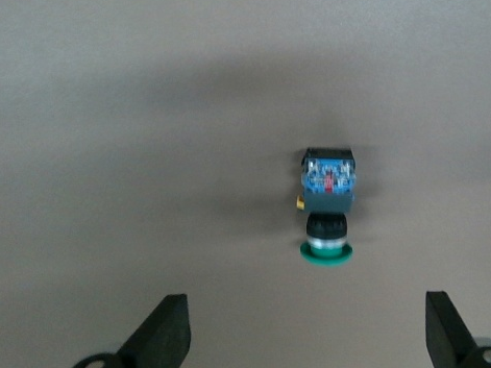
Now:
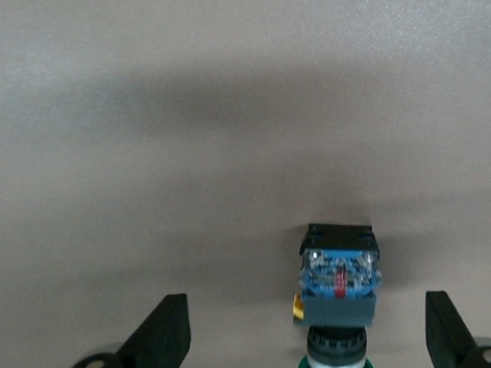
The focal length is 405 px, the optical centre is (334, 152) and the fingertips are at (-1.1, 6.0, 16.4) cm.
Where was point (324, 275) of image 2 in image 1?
[318, 177]
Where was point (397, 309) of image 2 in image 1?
[369, 209]
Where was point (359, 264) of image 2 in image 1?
[341, 169]
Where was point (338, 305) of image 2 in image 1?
[327, 198]
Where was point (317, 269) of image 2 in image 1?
[313, 173]
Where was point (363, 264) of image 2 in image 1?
[343, 169]
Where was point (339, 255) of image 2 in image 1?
[327, 163]
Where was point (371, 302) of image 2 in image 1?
[349, 196]
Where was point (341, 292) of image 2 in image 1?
[329, 189]
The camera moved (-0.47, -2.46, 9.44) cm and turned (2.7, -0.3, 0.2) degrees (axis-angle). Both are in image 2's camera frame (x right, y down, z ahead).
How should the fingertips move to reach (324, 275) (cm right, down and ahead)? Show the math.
Match in image 1: (318, 177)
Lens distortion: small
Without the rotation = (318, 177) rotated by (-2.7, 0.3, -0.2) degrees = (320, 196)
Disparity in y = 196 - 275 = -79 px
Pixels from centre = 196 - 152 = 44 px
Depth = (focal length * move down - pixels from centre * move ahead) / disparity = (405 * (-2.46) - 44 * 9.44) / (-79) = (-996.3 - 415.36) / (-79) = -1411.66 / (-79) = 17.9 cm
Right of the camera = (x - centre x) * depth / focal length = (324 - 334) * 17.9 / 405 = -0.4 cm
Down from the camera = (y - centre y) * depth / focal length = (275 - 152) * 17.9 / 405 = 5.4 cm
Offset = (right, down, depth) - fingertips = (-0.4, 5.4, 17.9) - (-1.1, 6.0, 16.4) = (0.7, -0.6, 1.5) cm
Between the fingers? maybe
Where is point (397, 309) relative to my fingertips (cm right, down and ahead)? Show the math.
Match in image 1: (369, 209)
Lens distortion: small
Without the rotation = (369, 209) rotated by (-2.7, 0.3, -0.2) degrees = (372, 229)
Disparity in y = 229 - 309 = -80 px
Pixels from centre = 229 - 152 = 77 px
Depth = (focal length * move down - pixels from centre * move ahead) / disparity = (405 * (-2.46) - 77 * 9.44) / (-80) = (-996.3 - 726.88) / (-80) = -1723.18 / (-80) = 21.5 cm
Right of the camera = (x - centre x) * depth / focal length = (397 - 334) * 21.5 / 405 = 3.3 cm
Down from the camera = (y - centre y) * depth / focal length = (309 - 152) * 21.5 / 405 = 8.3 cm
Offset = (right, down, depth) - fingertips = (3.3, 8.3, 21.5) - (-1.1, 6.0, 16.4) = (4.4, 2.3, 5.1) cm
Between the fingers? no
